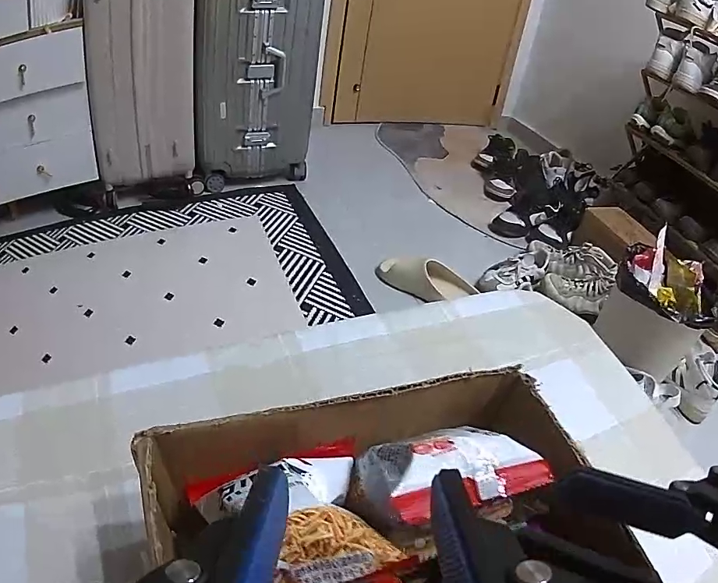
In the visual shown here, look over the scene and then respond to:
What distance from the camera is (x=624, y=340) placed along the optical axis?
3.864 ft

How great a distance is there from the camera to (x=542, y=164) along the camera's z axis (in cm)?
229.1

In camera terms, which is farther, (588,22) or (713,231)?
(588,22)

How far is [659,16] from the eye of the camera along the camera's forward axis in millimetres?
1546

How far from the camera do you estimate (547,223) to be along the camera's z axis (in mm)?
1932

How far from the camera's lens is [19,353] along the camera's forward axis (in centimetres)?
101.9

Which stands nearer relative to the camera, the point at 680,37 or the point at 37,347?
the point at 37,347

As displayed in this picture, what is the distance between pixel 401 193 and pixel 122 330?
121.5 centimetres

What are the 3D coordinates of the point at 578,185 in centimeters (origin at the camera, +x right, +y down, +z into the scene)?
(110.4, -56.9, 221.6)

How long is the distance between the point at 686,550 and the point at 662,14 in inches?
84.96

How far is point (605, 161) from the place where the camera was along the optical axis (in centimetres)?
239.2

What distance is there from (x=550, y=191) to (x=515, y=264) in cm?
71.3

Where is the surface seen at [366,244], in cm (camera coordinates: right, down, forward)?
(2.3, -15.9, 160.2)

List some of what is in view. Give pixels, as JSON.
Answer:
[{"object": "open cardboard box", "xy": [312, 426]}, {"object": "patterned rug", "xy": [22, 313]}]

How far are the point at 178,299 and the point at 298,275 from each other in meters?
0.357

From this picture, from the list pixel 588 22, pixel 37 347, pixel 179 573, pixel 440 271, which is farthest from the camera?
pixel 588 22

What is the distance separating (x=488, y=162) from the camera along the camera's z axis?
7.791 feet

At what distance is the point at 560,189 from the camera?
2.071 meters
